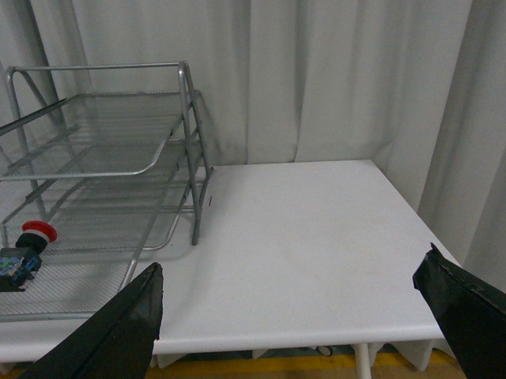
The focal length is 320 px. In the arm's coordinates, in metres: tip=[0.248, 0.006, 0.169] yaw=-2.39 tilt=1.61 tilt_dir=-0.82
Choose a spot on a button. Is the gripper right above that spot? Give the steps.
Button: pixel (25, 253)
Going straight down, the gripper lands: below the picture
Error right in the picture ~ -0.301 m
Error up in the picture ~ 0.233 m
Picture right, in the arm's axes = (cos(yaw), sin(yaw)) = (cos(-2.39), sin(-2.39)) = (-0.731, -0.683)
Picture up, in the arm's axes = (-sin(yaw), cos(yaw)) = (0.683, -0.731)
Move = error right * picture right + error up * picture up = -0.301 * (-0.731, -0.683) + 0.233 * (0.683, -0.731) = (0.379, 0.035) m
Target = tip + move = (0.248, 0.006) + (0.379, 0.035) = (0.627, 0.041) m
Distance to move = sqrt(0.379**2 + 0.035**2) = 0.381 m
Lined up (within 0.02 m)? 0.381 >= 0.02, so no
